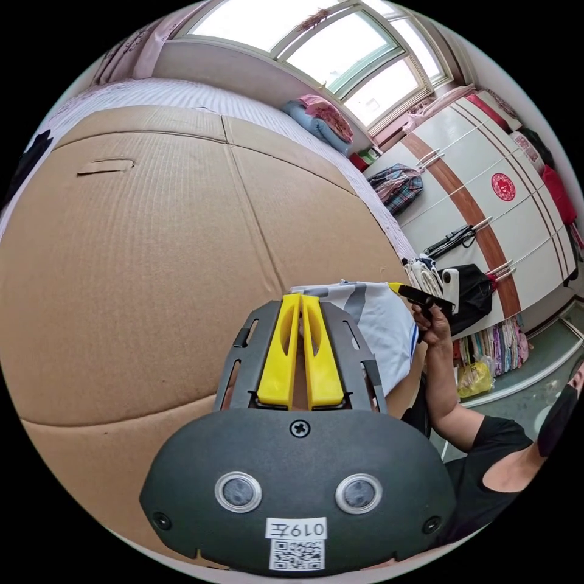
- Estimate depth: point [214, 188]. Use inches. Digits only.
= 13.2
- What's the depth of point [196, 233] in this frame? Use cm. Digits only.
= 27.1
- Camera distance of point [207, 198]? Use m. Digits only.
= 0.313
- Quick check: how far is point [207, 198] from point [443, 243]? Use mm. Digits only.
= 3119
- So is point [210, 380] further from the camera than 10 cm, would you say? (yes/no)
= yes
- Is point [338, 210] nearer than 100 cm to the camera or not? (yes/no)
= yes
